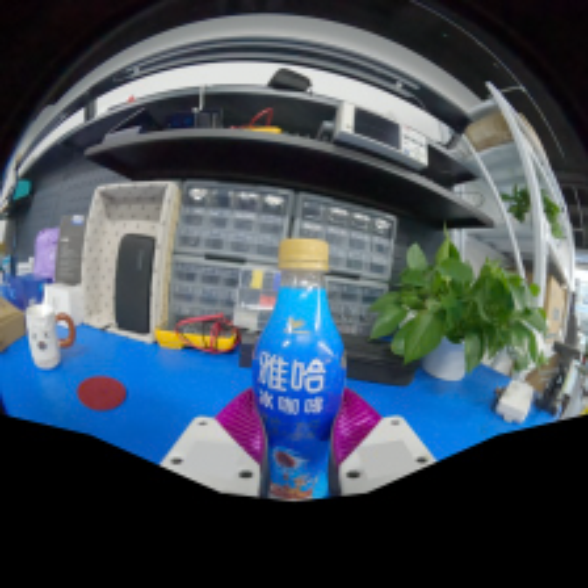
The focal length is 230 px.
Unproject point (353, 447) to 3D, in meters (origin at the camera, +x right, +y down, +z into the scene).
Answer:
(0.023, 0.063, 0.075)

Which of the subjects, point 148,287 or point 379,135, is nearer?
point 379,135

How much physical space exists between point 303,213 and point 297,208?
0.018 metres

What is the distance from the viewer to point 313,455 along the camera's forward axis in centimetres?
10.8

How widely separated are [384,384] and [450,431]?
189 millimetres

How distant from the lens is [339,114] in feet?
1.132

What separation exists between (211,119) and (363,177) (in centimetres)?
45.4

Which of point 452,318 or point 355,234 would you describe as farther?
point 355,234

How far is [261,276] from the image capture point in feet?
1.630

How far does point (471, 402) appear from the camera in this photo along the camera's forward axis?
334mm

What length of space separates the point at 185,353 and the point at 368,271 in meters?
0.479

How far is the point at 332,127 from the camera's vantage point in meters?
0.384

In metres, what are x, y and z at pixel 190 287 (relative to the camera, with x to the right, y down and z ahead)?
(-0.255, -0.013, 0.517)

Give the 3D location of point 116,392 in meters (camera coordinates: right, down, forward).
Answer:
(-0.256, 0.143, 0.225)

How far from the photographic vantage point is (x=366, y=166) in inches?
16.26

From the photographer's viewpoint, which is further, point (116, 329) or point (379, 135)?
point (116, 329)

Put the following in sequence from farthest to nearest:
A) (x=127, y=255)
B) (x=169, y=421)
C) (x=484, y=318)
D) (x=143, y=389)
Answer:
(x=127, y=255) → (x=484, y=318) → (x=143, y=389) → (x=169, y=421)

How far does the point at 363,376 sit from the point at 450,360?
23.6 cm

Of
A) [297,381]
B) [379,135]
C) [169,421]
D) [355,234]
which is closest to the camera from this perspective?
[297,381]

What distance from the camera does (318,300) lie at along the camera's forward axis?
4.32 inches

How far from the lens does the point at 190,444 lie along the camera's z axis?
0.230 ft

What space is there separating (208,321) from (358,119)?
544mm

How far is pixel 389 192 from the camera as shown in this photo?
0.542 m
